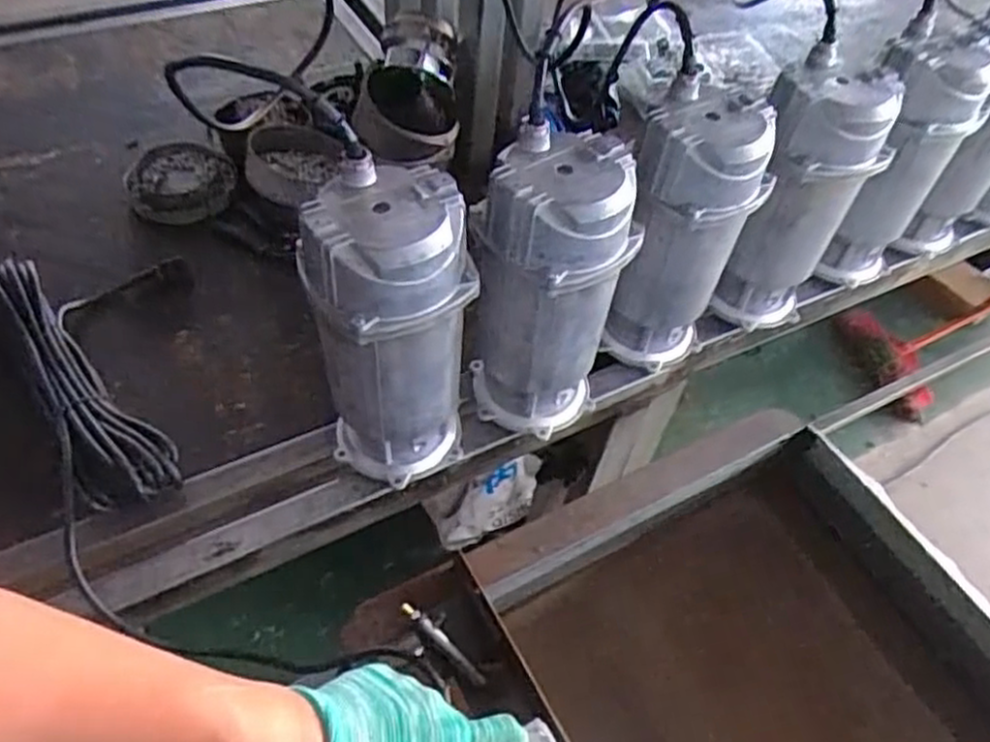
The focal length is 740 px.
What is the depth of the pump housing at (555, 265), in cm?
70.6
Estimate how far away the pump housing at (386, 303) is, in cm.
65.9
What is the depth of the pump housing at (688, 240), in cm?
76.7
